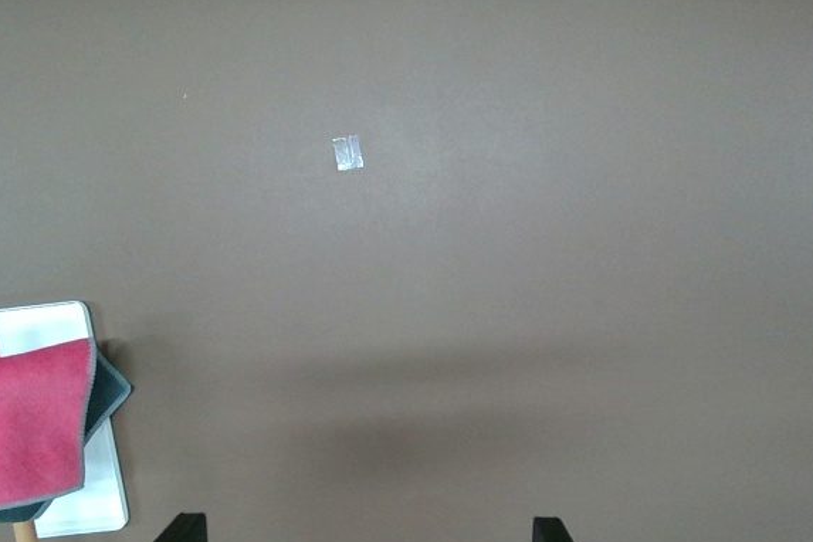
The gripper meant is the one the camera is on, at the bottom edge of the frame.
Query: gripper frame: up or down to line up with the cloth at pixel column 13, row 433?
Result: down
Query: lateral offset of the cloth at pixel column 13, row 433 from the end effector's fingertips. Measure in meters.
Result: 0.315 left
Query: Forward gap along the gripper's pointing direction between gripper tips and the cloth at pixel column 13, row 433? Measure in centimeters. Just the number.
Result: 28.0
